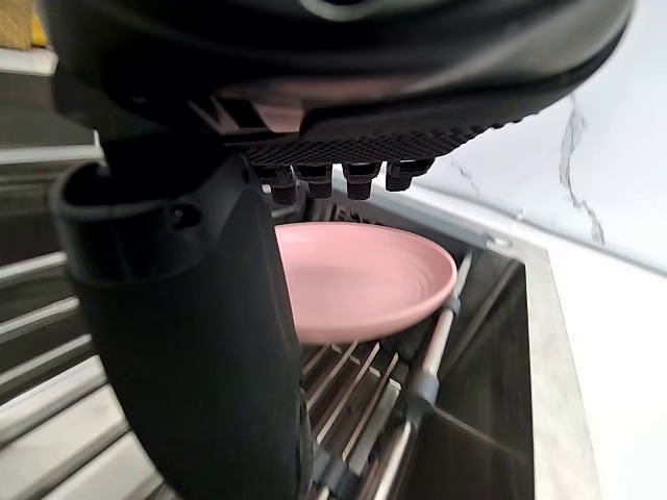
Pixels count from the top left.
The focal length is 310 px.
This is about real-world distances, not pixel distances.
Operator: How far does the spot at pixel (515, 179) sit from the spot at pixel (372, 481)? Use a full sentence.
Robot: From the spot at pixel (372, 481) to the spot at pixel (515, 179) it is 393 mm.
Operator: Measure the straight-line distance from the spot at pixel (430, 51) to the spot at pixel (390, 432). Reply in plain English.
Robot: Straight-line distance, the spot at pixel (430, 51) to the spot at pixel (390, 432): 136 mm.
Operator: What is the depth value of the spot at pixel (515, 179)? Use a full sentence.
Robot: Along the camera's viewing axis, the spot at pixel (515, 179) is 398 mm out.
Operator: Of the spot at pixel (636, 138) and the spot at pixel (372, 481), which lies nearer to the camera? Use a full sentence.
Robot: Checking the spot at pixel (636, 138) against the spot at pixel (372, 481), the one with less depth is the spot at pixel (372, 481).
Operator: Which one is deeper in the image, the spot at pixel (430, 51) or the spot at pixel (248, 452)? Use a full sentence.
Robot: For the spot at pixel (248, 452) versus the spot at pixel (430, 51), the deeper object is the spot at pixel (248, 452).
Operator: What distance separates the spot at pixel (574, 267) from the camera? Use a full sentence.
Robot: The spot at pixel (574, 267) appears at a camera distance of 369 mm.
